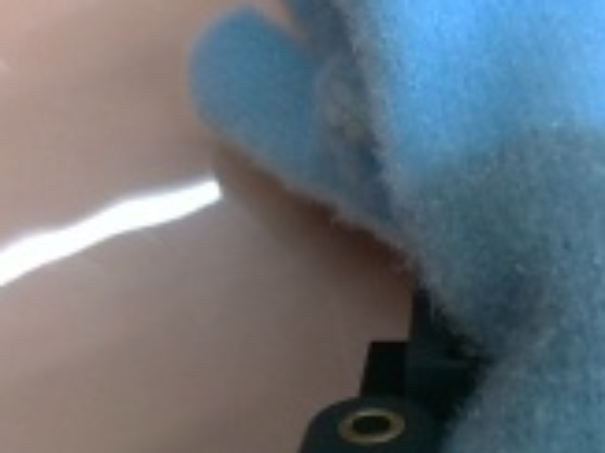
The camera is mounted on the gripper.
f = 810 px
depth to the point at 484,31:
0.091 m
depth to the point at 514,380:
0.077 m
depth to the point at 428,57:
0.092 m
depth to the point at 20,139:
0.186 m
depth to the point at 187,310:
0.175 m
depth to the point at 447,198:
0.089 m
